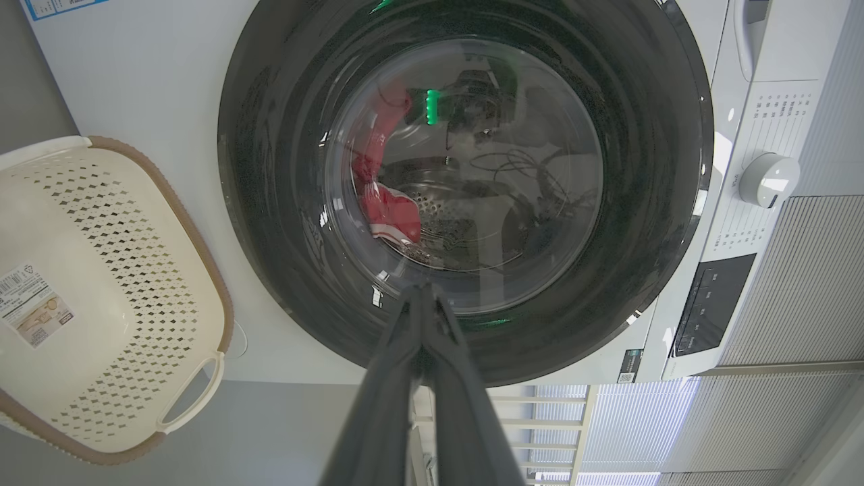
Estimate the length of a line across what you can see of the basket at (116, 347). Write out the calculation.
Physical size ≈ 29.1 cm
Opposite edges: (116, 141), (116, 463)
Size in pixels = 463 - 141 = 322 px
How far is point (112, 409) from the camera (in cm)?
30.8
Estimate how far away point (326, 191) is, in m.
0.351
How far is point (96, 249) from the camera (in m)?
0.370
